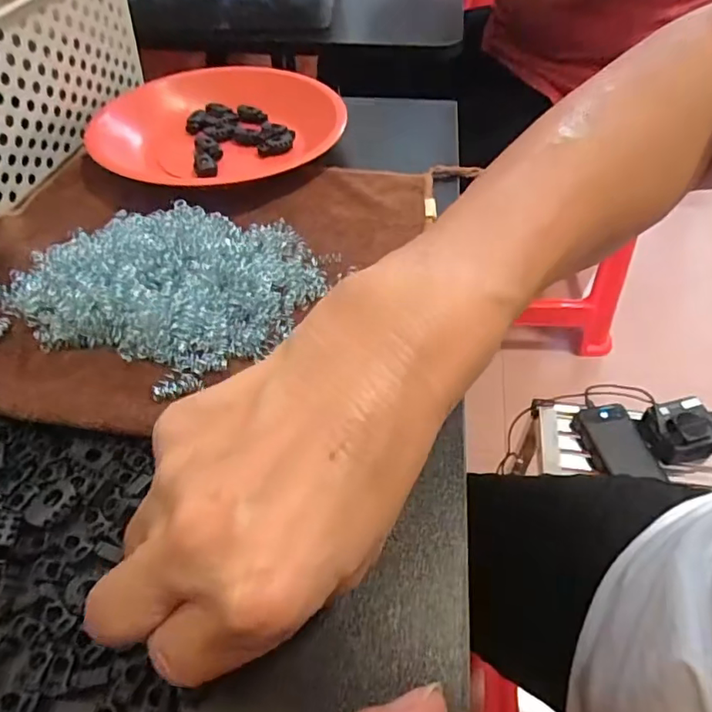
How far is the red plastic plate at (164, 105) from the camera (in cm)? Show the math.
Edges: (84, 143), (347, 110)
True size ≈ 22.0 cm
Apparent size = √((347 - 84)² + (143 - 110)²) = 265 px
Focal length ≈ 540 px
Depth = focal length × true size / apparent size = 540 × 22.0 / 265 = 44.8 cm
